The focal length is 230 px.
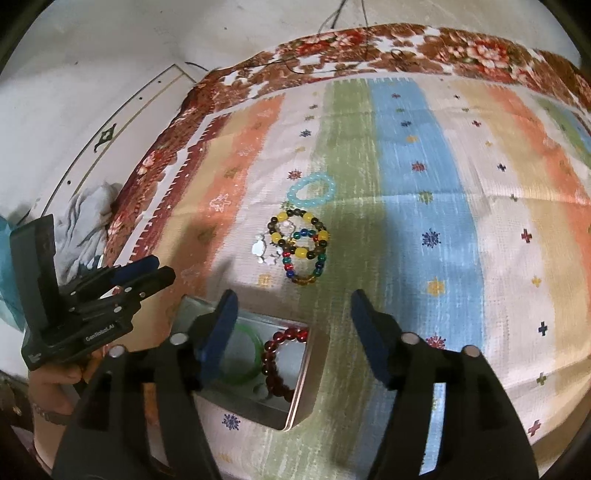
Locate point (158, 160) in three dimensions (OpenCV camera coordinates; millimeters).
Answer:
(-450, -257, 612)

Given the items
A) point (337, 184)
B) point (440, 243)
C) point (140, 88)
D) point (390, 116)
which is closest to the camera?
point (440, 243)

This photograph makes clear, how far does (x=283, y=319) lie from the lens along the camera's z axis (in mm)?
170

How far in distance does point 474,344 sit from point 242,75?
3.356 ft

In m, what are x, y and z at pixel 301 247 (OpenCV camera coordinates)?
(0.007, 0.010, 0.261)

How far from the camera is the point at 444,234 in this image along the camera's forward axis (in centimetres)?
21.9

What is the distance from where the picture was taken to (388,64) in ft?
1.57

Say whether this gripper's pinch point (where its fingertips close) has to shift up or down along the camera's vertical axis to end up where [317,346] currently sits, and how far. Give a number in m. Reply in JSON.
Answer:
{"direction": "down", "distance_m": 0.065}

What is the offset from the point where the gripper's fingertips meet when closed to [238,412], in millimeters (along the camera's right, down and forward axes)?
(-48, 105, 11)

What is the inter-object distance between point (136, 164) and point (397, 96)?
922mm

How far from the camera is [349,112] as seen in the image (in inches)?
15.66

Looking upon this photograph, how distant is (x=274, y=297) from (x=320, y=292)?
5.4 centimetres

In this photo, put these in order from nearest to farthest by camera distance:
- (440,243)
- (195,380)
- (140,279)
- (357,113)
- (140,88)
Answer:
(195,380), (140,279), (440,243), (357,113), (140,88)

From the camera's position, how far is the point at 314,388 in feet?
0.59

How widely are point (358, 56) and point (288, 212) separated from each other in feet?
2.11

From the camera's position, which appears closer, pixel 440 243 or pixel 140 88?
pixel 440 243

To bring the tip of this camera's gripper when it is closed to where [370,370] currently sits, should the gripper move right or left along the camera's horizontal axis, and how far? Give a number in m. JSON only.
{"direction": "right", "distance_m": 0.069}

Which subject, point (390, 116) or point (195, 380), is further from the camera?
point (390, 116)

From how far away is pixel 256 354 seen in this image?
0.729 ft

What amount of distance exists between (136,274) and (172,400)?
0.19 m

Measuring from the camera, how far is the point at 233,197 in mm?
374

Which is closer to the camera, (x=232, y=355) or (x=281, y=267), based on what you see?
(x=232, y=355)

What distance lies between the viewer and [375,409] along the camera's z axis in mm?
154

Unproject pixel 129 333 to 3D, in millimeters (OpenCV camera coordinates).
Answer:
(-295, 169, 296)

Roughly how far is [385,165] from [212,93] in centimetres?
81.6

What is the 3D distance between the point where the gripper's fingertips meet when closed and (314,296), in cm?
11.5

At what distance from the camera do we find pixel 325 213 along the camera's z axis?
11.53 inches
